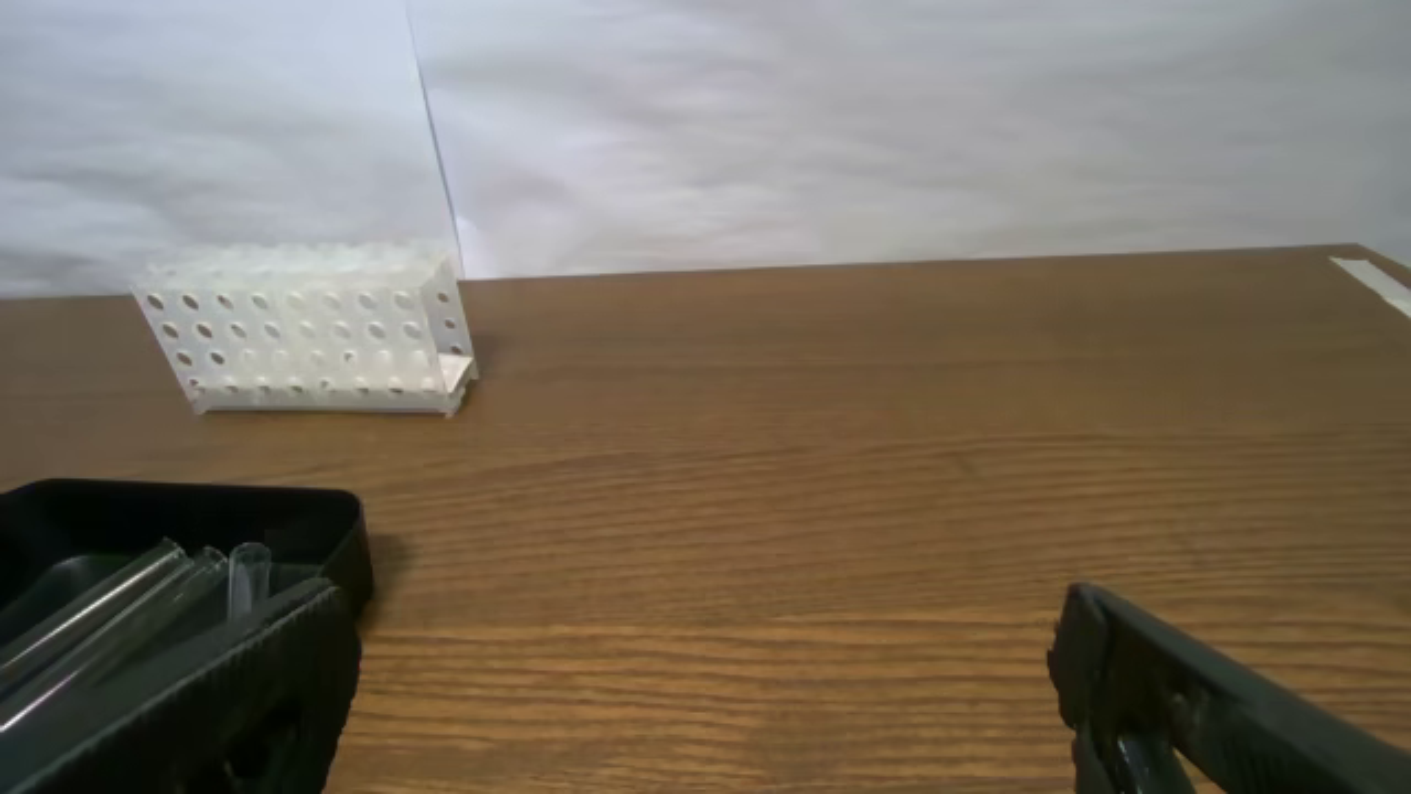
Prompt: Looking at the white perforated rack at pixel x=296, y=327, how wide is it?
A) 22 mm B) 228 mm C) 105 mm D) 48 mm
Response: C

Prompt: Before I go further, how long is the white perforated rack at pixel x=296, y=327?
A) 95 mm B) 400 mm C) 194 mm D) 822 mm
Response: C

Prompt: How far is the white perforated rack at pixel x=296, y=327 from me, looking through this camera?
A) 1681 mm B) 870 mm C) 450 mm
Response: C

